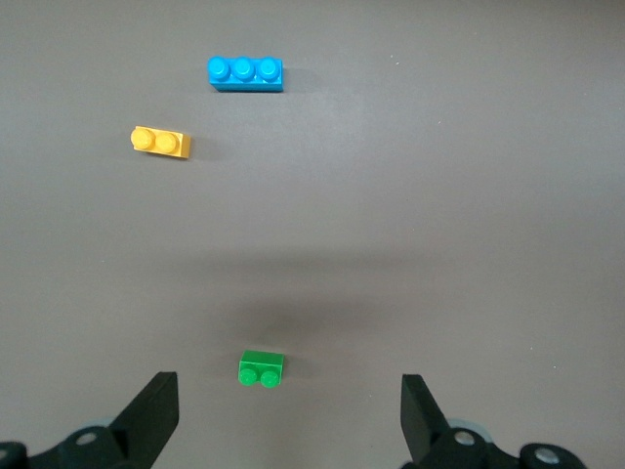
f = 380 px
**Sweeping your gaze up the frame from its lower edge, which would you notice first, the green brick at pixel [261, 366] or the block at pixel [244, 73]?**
The green brick.

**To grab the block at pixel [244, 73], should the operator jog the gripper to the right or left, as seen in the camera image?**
Left.

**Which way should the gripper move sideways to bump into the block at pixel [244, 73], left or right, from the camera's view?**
Left.

